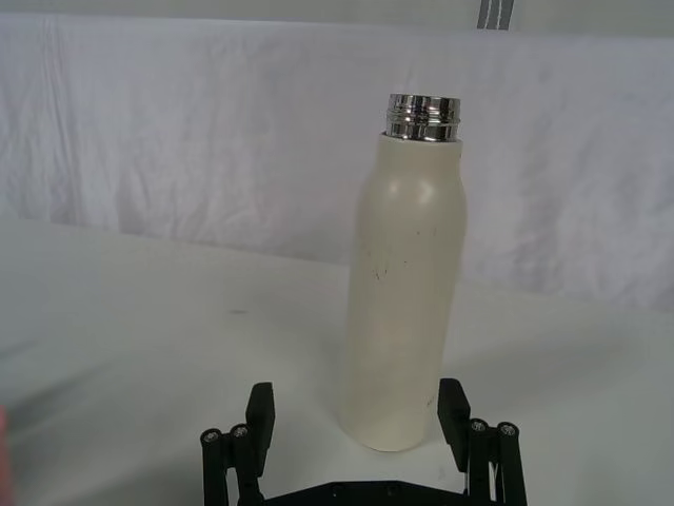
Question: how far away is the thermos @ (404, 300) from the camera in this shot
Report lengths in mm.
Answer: 235 mm

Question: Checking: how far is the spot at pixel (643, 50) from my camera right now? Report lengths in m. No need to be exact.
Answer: 0.47 m

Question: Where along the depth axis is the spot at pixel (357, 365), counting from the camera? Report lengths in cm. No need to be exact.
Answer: 27 cm

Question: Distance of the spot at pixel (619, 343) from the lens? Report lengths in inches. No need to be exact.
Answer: 17 in

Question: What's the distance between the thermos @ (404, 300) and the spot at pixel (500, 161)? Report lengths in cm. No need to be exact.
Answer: 39 cm

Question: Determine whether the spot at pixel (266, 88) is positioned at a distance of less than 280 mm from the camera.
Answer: no

